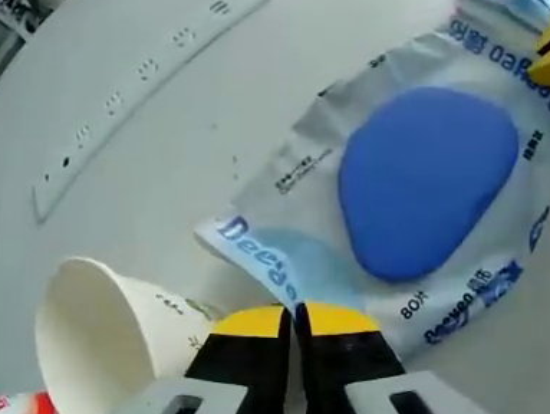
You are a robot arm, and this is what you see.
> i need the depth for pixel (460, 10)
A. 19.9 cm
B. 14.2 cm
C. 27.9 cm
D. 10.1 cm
B.
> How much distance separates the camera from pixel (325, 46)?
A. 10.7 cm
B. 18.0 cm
B.
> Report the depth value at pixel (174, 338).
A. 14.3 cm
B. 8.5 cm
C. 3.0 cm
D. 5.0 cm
B.
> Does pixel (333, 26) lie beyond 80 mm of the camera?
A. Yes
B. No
A.
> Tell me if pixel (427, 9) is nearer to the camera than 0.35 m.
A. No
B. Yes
B.
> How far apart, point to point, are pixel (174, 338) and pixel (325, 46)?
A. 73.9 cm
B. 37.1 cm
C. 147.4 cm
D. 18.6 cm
D.
